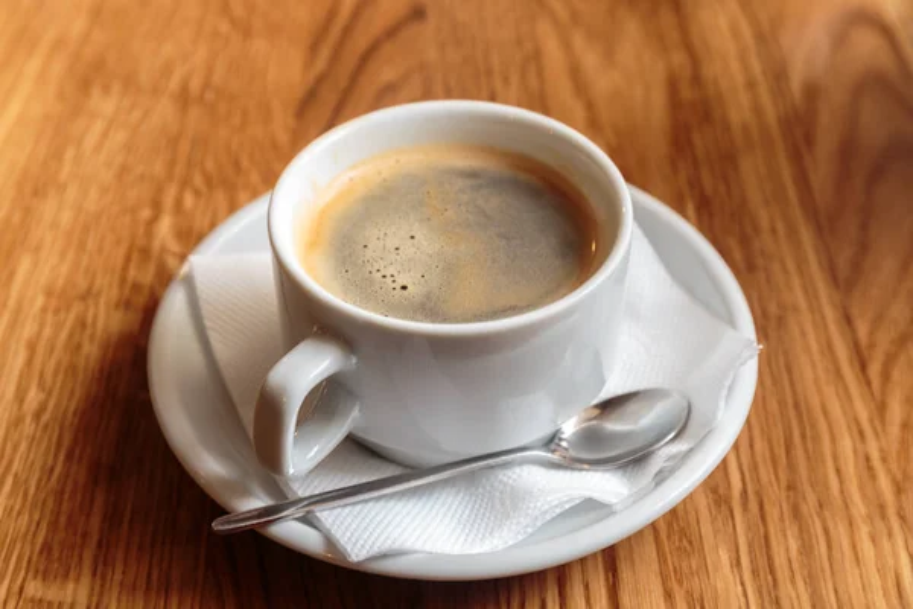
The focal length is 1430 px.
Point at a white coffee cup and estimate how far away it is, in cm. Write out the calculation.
Location: (434, 360)
Edges: (267, 466), (607, 159)
Apparent size = √((607 − 267)² + (466 − 159)²) = 458 px
Physical size ≈ 10.5 cm
Depth = focal length × physical size ÷ apparent size = 1430 × 10.5 ÷ 458 = 32.8 cm
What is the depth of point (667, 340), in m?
0.372
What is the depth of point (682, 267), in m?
0.390
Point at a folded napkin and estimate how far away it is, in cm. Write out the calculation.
Location: (487, 492)
Edges: (241, 419), (720, 410)
Apparent size = √((720 − 241)² + (419 − 410)²) = 479 px
Physical size ≈ 11.9 cm
Depth = focal length × physical size ÷ apparent size = 1430 × 11.9 ÷ 479 = 35.5 cm
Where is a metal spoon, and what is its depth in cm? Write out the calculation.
Location: (565, 448)
Edges: (213, 530), (688, 411)
Apparent size = √((688 − 213)² + (530 − 411)²) = 490 px
Physical size ≈ 11.9 cm
Depth = focal length × physical size ÷ apparent size = 1430 × 11.9 ÷ 490 = 34.7 cm
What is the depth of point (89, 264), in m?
0.420
